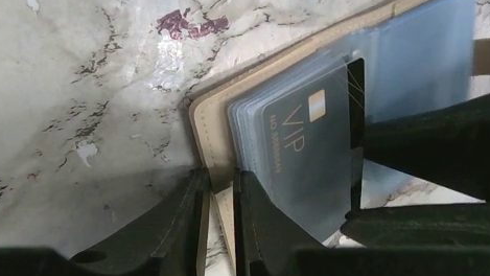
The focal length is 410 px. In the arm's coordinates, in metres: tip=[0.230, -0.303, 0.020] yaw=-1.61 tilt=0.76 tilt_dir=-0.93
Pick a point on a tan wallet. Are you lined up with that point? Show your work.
Tan wallet: at (207, 130)
Spot straight below the gripper: (217, 177)
Error right in the image ≈ -0.004 m
Error up in the image ≈ 0.021 m
Image right, in the arm's axes = (cos(yaw), sin(yaw)) = (cos(-1.61), sin(-1.61)) = (-0.039, -0.999)
Image up, in the arm's axes = (-sin(yaw), cos(yaw)) = (0.999, -0.039)
Move = error right × image right + error up × image up = -0.004 × (-0.039, -0.999) + 0.021 × (0.999, -0.039) = (0.021, 0.003) m
Goal = tip + move = (0.230, -0.303) + (0.021, 0.003) = (0.251, -0.300) m
Length of the move = √(0.021² + 0.003²) = 0.021 m
Lined up (within 0.02 m)? 0.021 ≥ 0.02, so no
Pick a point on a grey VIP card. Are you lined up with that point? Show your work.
Grey VIP card: at (304, 155)
Spot straight below the gripper: (217, 177)
Error right in the image ≈ 0.036 m
Error up in the image ≈ 0.002 m
Image right, in the arm's axes = (cos(yaw), sin(yaw)) = (cos(-1.61), sin(-1.61)) = (-0.039, -0.999)
Image up, in the arm's axes = (-sin(yaw), cos(yaw)) = (0.999, -0.039)
Move = error right × image right + error up × image up = 0.036 × (-0.039, -0.999) + 0.002 × (0.999, -0.039) = (0.001, -0.036) m
Goal = tip + move = (0.230, -0.303) + (0.001, -0.036) = (0.231, -0.339) m
Length of the move = √(0.001² + (-0.036)²) = 0.036 m
Lined up (within 0.02 m)? 0.036 ≥ 0.02, so no
